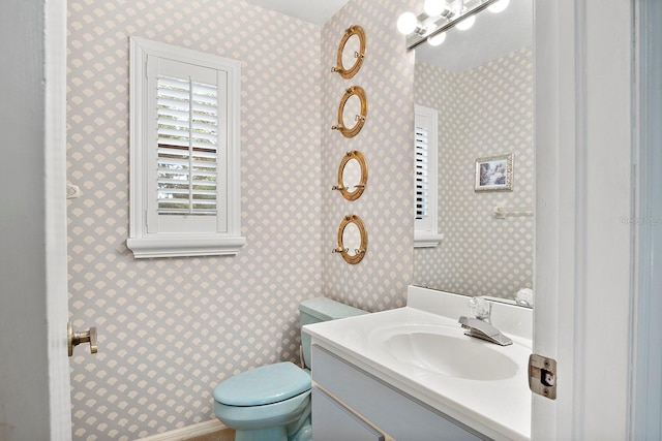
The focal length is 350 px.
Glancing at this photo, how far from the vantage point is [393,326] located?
52.8 inches

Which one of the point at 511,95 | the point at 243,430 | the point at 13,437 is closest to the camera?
the point at 13,437

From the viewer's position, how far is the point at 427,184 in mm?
1572

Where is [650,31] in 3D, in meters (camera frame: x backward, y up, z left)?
(-0.43, 0.23, -0.40)

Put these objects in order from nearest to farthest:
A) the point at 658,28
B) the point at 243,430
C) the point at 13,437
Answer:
1. the point at 13,437
2. the point at 658,28
3. the point at 243,430

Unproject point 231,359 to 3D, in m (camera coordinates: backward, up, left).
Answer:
(-2.01, -0.80, 0.57)

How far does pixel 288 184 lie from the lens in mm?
2182

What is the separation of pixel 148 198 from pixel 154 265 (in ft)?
1.15

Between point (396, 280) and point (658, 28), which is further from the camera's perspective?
point (396, 280)

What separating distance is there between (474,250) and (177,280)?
4.88ft

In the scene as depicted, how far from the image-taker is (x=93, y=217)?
5.51ft

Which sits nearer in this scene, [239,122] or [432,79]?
[432,79]

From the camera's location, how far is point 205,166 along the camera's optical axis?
1917 millimetres

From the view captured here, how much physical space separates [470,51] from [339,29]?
0.98 metres

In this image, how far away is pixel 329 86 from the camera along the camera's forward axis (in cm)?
219

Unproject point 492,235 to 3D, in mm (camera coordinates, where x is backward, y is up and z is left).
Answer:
(-1327, -59, -615)

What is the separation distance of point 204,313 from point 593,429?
182 centimetres

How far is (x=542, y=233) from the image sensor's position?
52 centimetres

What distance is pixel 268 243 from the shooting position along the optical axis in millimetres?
2121

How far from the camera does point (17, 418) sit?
1.06 ft

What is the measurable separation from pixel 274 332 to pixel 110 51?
5.71 ft

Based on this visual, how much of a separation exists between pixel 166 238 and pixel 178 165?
39 centimetres

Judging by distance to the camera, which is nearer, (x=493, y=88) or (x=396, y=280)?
(x=493, y=88)
